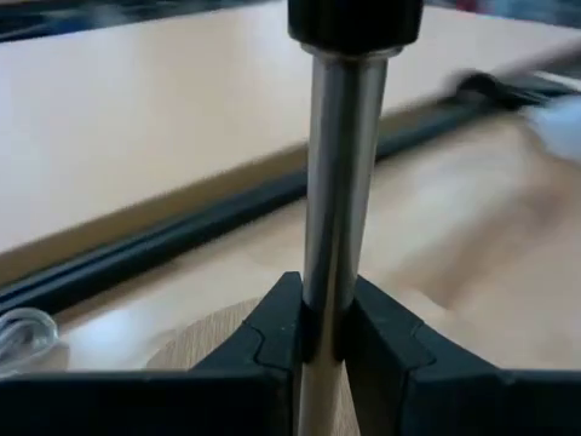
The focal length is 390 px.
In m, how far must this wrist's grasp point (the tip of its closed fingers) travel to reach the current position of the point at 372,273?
0.174

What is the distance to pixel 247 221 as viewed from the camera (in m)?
0.321

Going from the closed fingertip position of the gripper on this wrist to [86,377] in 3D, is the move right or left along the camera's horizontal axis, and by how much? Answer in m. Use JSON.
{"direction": "left", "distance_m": 0.027}

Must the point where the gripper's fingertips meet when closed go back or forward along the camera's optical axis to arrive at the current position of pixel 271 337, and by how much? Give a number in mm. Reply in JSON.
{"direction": "back", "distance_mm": 41}

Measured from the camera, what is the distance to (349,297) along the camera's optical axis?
3.38 inches

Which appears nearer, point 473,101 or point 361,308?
point 361,308

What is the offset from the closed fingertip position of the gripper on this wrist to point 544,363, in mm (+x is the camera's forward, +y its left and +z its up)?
(107, -132, -61)

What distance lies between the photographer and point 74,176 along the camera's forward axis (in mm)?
369

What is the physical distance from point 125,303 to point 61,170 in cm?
19.7

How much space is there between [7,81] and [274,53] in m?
0.439

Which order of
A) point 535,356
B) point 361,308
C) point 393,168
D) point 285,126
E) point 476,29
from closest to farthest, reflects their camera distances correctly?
1. point 361,308
2. point 535,356
3. point 393,168
4. point 285,126
5. point 476,29

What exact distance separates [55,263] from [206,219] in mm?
115

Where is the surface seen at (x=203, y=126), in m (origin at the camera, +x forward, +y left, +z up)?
(0.460, 0.102, 0.107)

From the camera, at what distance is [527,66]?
2.064ft

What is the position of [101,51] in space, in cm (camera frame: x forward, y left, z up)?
(75.6, 37.0, 32.5)

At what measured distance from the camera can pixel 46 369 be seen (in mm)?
216

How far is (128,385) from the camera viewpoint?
1.38 inches

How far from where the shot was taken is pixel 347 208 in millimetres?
71

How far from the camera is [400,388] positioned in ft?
0.205

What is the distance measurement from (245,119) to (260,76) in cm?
16.2

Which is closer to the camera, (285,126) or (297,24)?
(297,24)

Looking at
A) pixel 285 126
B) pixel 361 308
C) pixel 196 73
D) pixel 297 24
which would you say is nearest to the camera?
pixel 297 24

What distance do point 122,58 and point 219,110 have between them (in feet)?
1.127

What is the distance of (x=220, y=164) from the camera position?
1.264ft

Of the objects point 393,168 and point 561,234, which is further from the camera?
point 393,168

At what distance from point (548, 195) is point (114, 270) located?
1.197ft

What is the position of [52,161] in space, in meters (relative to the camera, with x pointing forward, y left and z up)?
(0.392, 0.242, 0.057)
